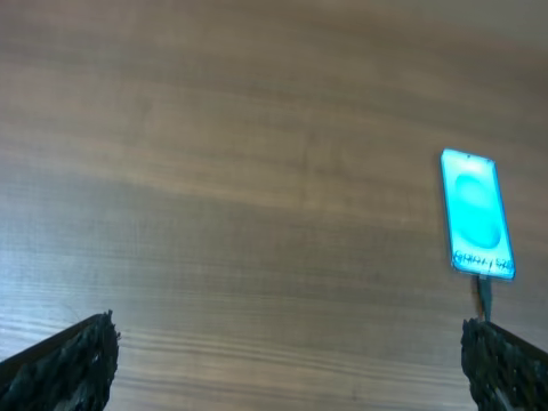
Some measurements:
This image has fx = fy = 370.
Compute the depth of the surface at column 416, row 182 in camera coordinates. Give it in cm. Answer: About 39.4cm from the camera.
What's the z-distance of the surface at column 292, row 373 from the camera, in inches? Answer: Looks like 11.0in.
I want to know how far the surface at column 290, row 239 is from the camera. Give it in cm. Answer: It's 33.5cm away.
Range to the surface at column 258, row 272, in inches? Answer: About 12.4in from the camera.
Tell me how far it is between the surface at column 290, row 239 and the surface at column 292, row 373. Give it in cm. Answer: Straight line: 11.2cm.
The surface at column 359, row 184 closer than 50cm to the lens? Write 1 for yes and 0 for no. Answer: 1
